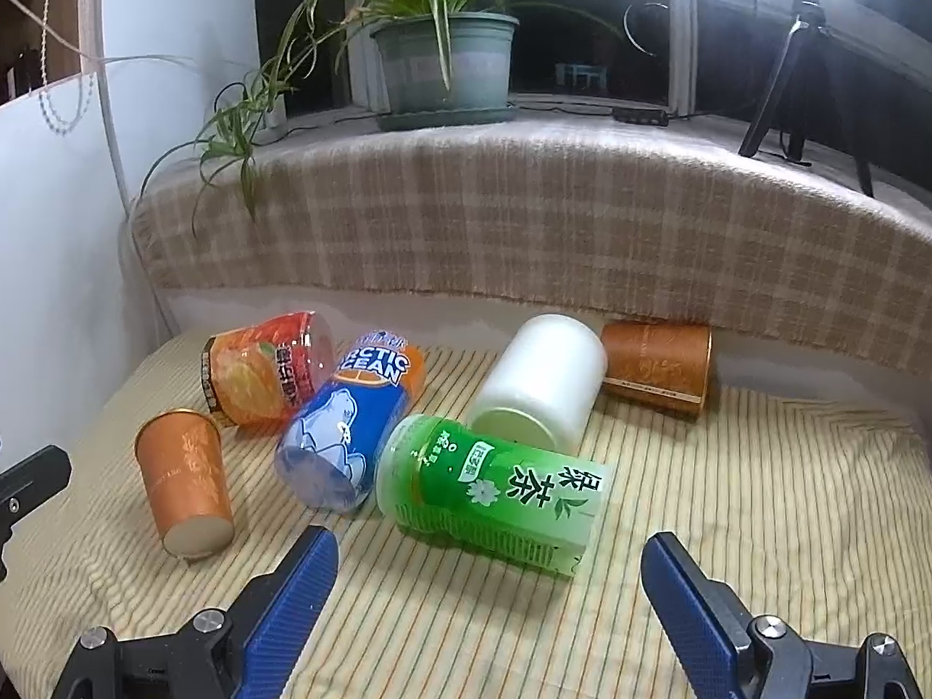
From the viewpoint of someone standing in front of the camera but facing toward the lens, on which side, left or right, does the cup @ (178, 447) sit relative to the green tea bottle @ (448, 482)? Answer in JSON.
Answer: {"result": "right"}
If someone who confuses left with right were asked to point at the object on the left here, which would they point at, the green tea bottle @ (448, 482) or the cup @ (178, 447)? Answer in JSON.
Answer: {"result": "the green tea bottle"}
